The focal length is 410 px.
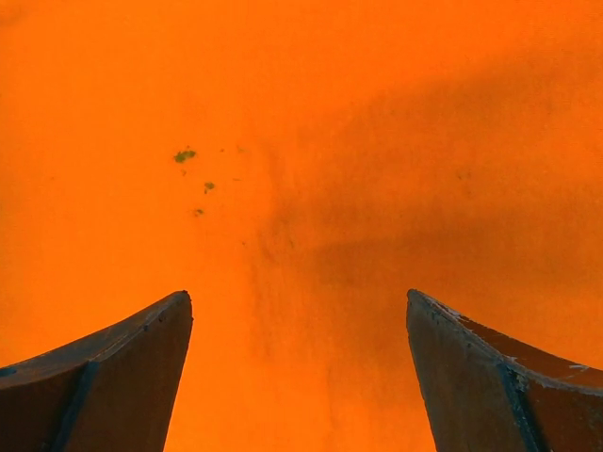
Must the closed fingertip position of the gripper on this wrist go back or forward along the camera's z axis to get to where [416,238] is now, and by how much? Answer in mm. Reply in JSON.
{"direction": "forward", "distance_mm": 31}

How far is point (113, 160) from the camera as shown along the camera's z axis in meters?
0.22

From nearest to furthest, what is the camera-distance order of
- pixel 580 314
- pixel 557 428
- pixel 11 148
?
1. pixel 557 428
2. pixel 580 314
3. pixel 11 148

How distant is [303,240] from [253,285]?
0.04 m

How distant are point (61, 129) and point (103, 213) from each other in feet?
0.17

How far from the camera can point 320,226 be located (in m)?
0.19

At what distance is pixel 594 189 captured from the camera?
6.03 inches

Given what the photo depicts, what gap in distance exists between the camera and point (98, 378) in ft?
0.26

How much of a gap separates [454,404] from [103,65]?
22.7cm

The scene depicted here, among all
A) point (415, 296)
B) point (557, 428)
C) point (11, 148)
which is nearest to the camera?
point (557, 428)

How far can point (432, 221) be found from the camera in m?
0.17

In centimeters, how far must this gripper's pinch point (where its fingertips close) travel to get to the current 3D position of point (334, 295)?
5.1

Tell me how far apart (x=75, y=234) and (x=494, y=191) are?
0.729 feet

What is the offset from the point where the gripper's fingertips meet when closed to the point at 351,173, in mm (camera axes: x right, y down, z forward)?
(24, -52, 36)

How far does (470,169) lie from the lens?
167 millimetres

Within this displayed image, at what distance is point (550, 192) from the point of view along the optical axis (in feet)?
0.52

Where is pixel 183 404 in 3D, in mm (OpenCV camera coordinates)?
(-67, 101, 230)

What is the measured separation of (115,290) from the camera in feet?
0.77

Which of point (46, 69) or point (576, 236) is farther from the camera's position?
point (46, 69)

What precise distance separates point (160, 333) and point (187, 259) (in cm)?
10.3

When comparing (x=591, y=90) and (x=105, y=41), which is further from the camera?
(x=105, y=41)

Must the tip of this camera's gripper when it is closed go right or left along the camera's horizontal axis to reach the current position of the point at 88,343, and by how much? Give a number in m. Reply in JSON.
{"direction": "left", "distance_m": 0.047}

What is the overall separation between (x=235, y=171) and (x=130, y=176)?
0.203 ft

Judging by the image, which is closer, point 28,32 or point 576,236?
point 576,236

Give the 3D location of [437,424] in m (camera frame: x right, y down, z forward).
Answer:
(0.038, 0.055, 0.112)

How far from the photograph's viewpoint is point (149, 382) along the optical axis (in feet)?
0.34

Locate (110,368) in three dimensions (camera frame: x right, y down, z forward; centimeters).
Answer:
(-4.0, 3.0, 8.4)
